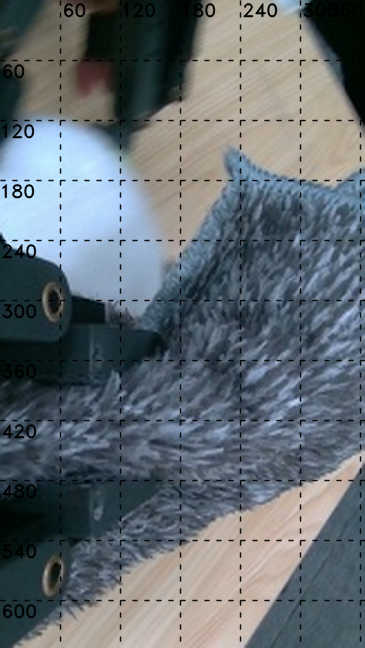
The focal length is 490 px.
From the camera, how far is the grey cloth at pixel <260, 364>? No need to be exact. 90 mm.
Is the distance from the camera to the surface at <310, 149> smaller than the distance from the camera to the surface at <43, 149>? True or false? False.
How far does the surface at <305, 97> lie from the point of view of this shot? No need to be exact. 403 mm.
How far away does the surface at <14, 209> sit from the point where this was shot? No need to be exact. 174 mm.
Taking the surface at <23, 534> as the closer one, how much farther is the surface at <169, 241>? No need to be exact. 251 mm.
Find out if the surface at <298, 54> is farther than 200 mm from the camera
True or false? True.
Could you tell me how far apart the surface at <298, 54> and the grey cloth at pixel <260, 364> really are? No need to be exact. 390 mm.
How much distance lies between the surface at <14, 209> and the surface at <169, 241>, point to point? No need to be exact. 152 mm.
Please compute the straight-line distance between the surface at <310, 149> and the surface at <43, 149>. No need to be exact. 270 mm.
